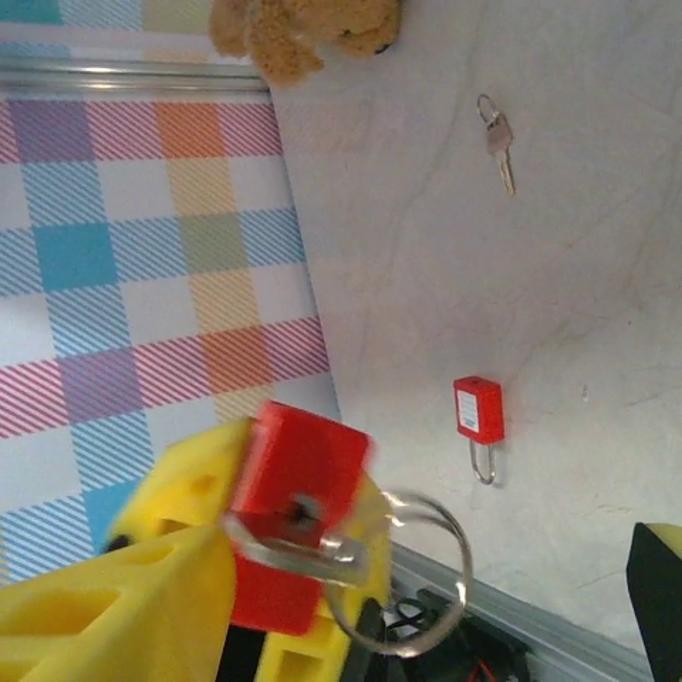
[request] Does the teddy bear sit sideways between the key at pixel (500, 138) and the image's right edge?
[reply] no
[request] If a zoomed-in crop is centered on the key at pixel (500, 138) and I want it on the teddy bear instead, which way do I slide the crop, right or left?
[reply] left
